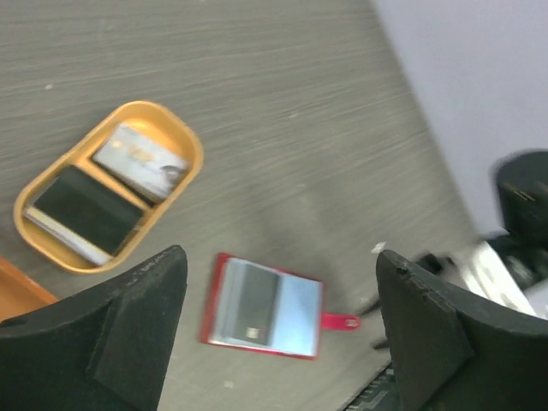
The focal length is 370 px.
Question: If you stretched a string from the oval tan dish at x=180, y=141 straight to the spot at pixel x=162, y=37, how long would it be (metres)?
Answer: Roughly 0.151 meters.

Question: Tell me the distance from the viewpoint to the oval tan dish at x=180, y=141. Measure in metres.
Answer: Roughly 0.433 meters.

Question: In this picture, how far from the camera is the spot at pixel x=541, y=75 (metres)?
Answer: Roughly 0.587 meters.

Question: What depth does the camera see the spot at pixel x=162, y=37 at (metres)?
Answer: Roughly 0.476 meters.

